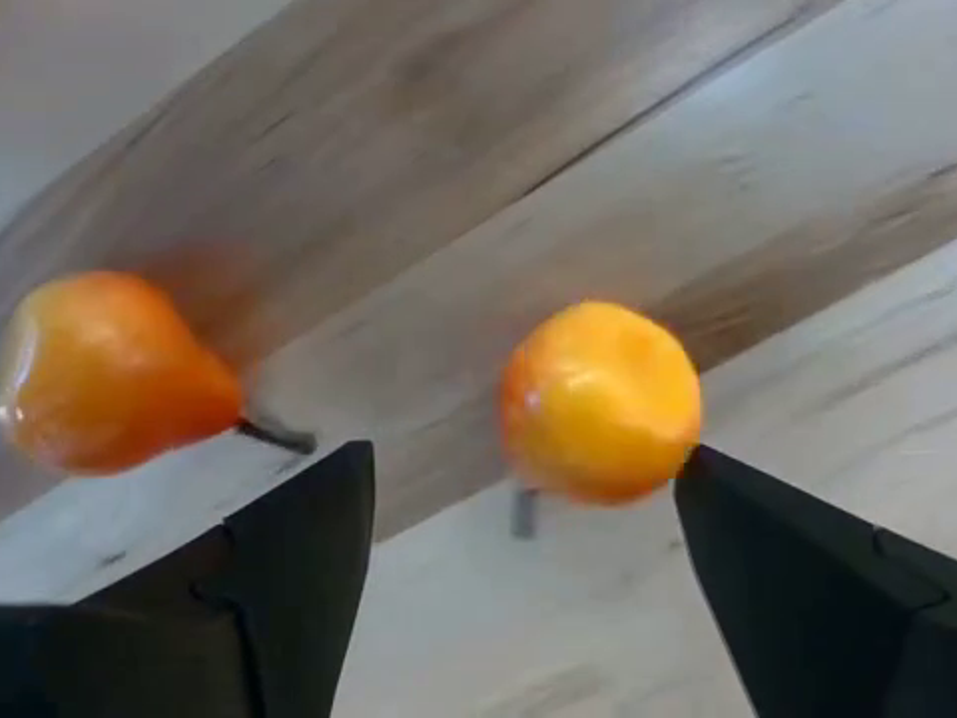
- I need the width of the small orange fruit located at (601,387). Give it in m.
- ~0.031 metres
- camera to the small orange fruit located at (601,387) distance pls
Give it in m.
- ~0.094 metres
